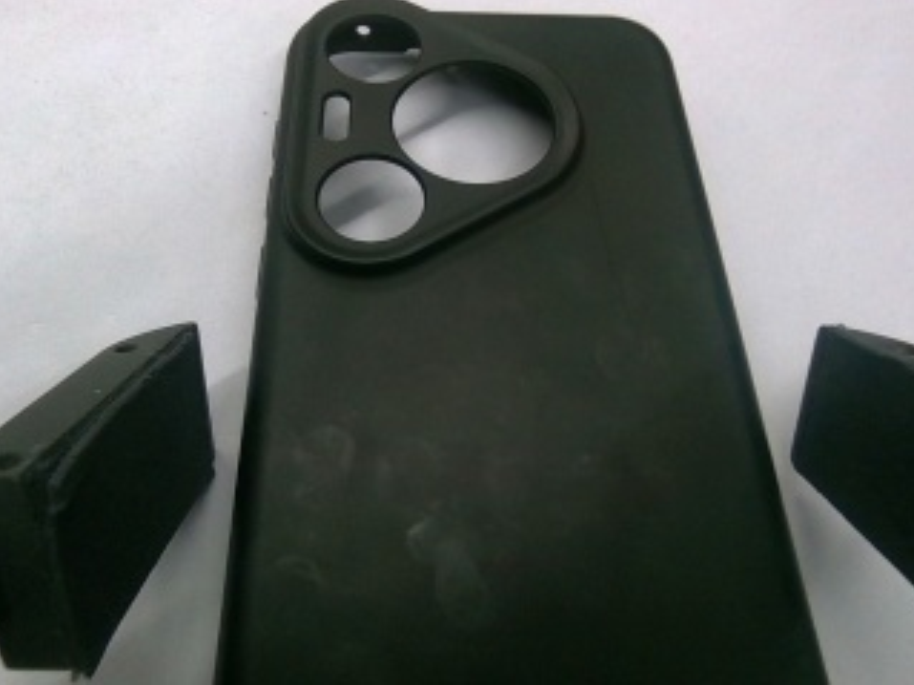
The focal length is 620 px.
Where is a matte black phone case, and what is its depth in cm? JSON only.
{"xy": [508, 523], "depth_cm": 8.5}
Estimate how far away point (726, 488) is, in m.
0.088
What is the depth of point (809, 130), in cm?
13.2
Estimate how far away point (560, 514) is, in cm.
8.6
